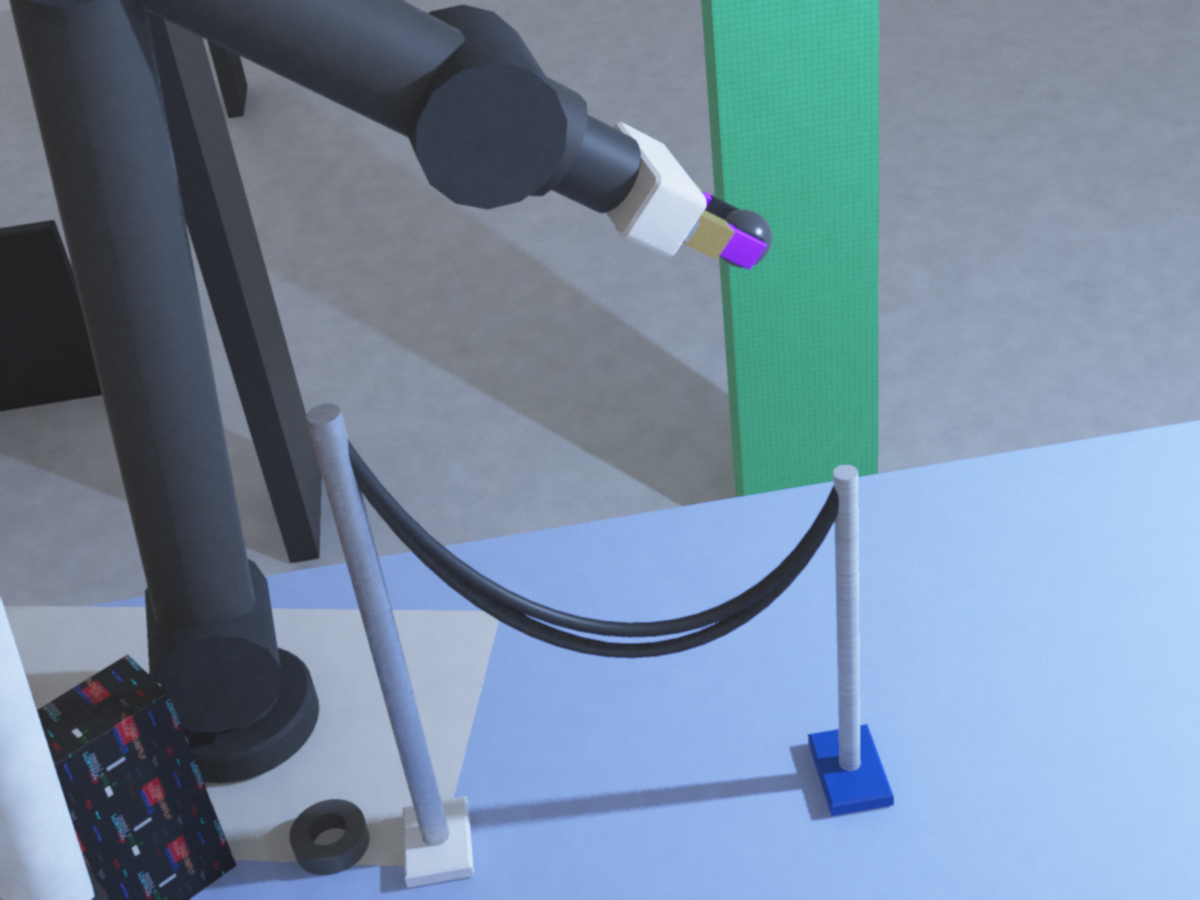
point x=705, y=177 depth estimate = 3.85m.
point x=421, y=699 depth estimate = 1.38m.
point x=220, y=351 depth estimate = 3.44m.
